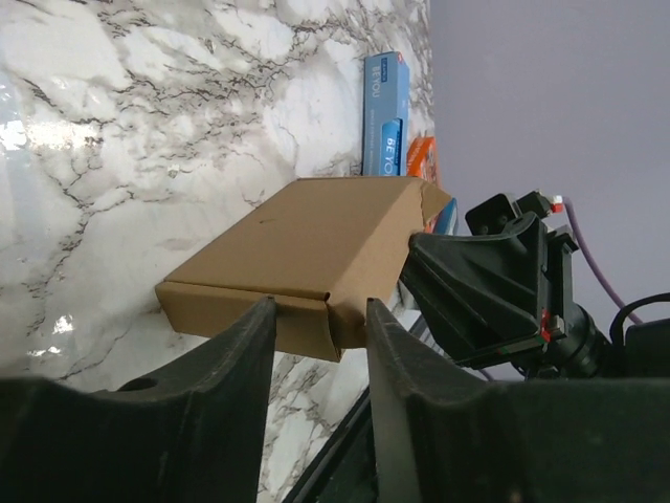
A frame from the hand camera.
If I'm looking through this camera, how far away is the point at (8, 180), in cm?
~12.6 cm
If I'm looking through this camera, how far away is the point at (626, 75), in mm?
~543 mm
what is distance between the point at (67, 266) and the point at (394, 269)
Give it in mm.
~131 mm
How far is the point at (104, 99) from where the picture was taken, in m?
~0.153 m
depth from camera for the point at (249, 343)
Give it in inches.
~4.0 in
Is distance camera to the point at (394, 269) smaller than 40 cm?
yep
